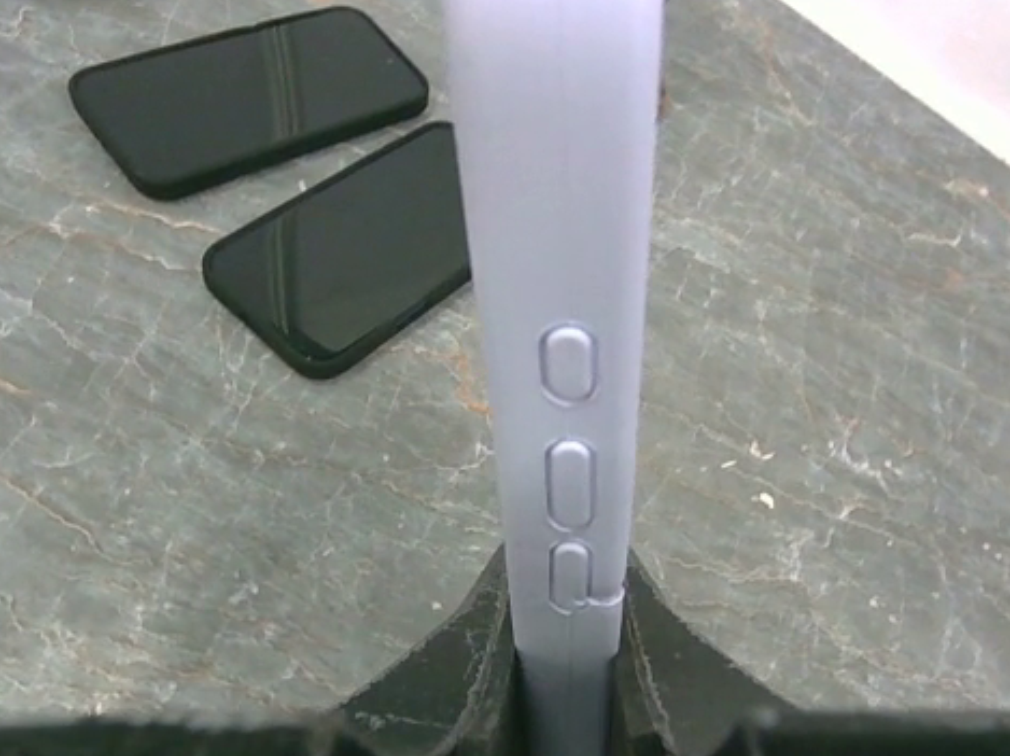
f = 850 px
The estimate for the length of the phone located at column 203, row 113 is 0.150 m.
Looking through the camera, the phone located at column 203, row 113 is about 0.371 m away.
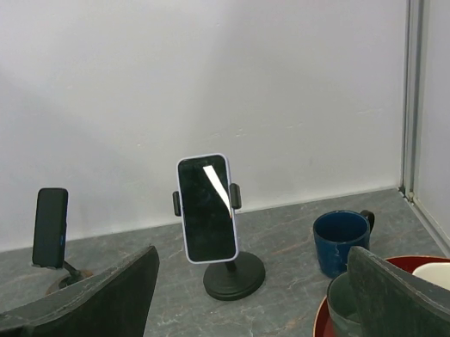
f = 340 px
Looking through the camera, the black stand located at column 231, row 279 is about 0.582 m away.
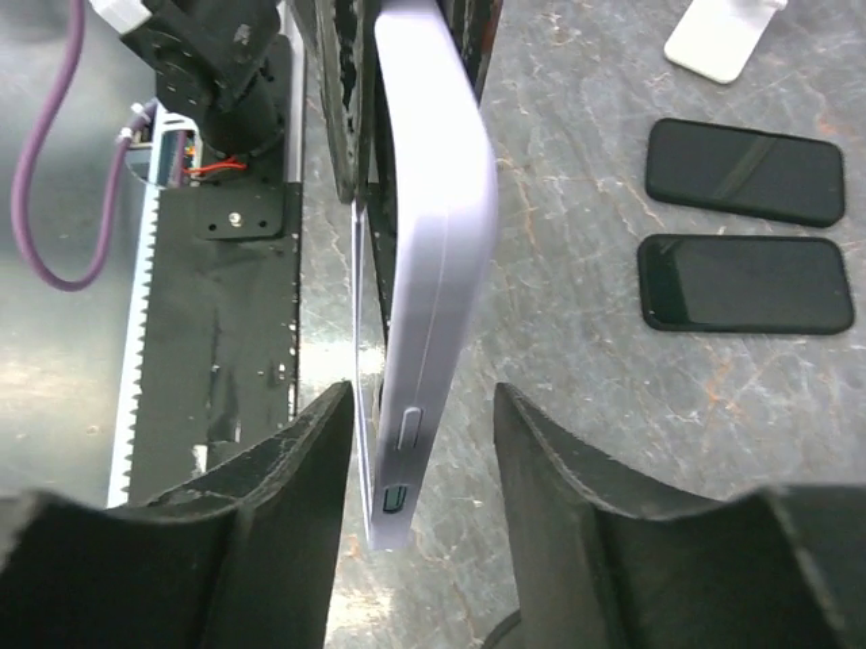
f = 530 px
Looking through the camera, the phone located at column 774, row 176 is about 0.412 m away.
